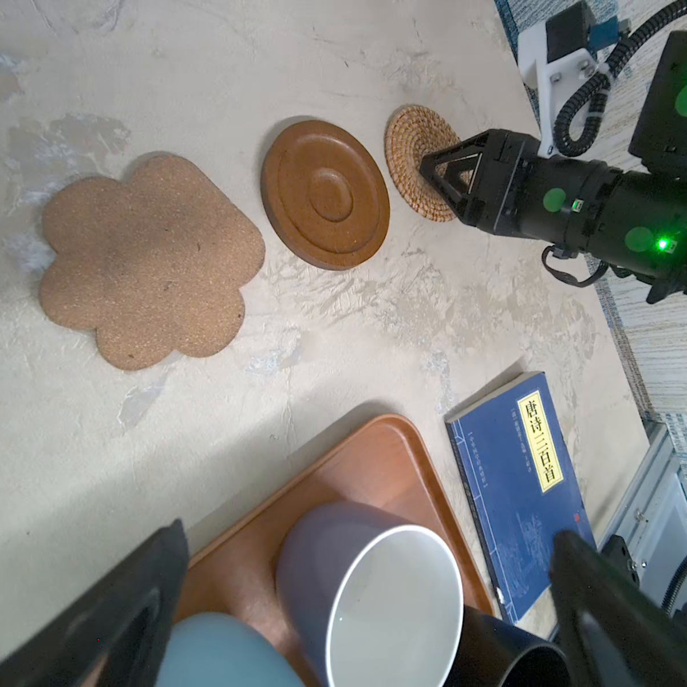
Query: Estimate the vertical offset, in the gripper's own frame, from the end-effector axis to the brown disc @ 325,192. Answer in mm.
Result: 44 mm up
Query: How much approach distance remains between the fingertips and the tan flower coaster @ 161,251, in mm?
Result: Around 170 mm
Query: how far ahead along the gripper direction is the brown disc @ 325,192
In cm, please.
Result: Around 25.7 cm
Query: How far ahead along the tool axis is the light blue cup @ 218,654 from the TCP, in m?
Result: Around 0.031 m
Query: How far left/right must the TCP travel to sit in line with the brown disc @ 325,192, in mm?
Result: 28 mm to the left
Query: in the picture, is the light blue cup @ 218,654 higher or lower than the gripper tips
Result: Lower
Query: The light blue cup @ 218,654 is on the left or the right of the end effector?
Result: Left
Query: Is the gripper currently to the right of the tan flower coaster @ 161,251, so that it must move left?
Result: Yes
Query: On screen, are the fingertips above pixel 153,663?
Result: Yes
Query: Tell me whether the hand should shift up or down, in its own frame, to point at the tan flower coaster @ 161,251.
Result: Up
